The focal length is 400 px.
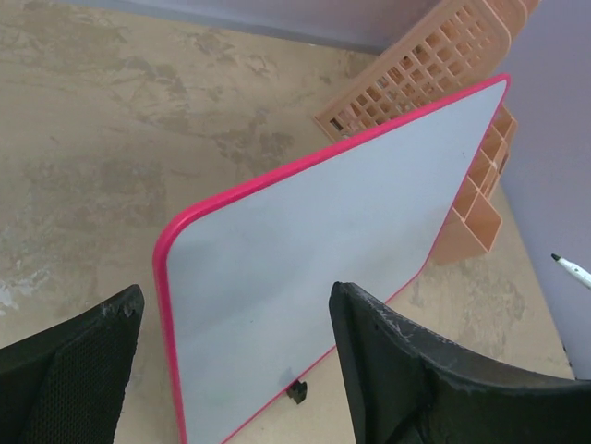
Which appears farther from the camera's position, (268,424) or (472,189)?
(472,189)

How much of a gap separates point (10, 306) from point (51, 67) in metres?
0.271

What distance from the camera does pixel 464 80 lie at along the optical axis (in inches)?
18.70

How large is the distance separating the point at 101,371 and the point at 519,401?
9.3 centimetres

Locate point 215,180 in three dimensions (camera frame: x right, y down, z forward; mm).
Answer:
(-103, -52, 500)

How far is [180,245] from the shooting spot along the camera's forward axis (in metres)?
0.185

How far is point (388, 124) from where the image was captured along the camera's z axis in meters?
0.286

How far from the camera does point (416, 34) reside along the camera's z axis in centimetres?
47.1

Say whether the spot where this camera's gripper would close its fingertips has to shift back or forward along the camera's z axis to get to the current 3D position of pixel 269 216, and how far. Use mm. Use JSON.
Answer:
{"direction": "forward", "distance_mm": 79}

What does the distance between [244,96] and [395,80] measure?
20.8cm

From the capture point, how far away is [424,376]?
0.244ft

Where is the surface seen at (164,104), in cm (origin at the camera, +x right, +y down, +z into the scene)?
(-16.8, -15.0, 49.6)

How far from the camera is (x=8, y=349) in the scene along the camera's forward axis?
81 mm

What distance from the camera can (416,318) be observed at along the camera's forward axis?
2.008 ft

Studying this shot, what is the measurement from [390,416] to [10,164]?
1.433ft

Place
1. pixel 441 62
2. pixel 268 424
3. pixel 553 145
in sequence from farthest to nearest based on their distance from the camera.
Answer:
pixel 553 145 → pixel 441 62 → pixel 268 424

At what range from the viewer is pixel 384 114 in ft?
1.829

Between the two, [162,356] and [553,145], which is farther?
[553,145]

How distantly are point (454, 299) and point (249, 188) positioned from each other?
563 mm

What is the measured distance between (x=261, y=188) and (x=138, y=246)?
26.6cm

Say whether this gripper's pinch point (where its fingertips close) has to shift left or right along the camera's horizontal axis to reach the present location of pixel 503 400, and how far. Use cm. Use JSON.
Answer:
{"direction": "right", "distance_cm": 4.4}

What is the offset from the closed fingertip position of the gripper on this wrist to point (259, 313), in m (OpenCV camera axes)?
(-0.006, 0.037, 0.130)

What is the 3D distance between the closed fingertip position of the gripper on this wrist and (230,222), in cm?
6.3

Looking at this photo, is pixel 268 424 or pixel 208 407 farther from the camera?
pixel 268 424

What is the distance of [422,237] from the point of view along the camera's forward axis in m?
0.510

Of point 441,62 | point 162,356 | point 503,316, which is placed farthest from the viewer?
point 503,316

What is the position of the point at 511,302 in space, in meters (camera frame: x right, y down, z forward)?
(0.392, 0.148, 0.750)
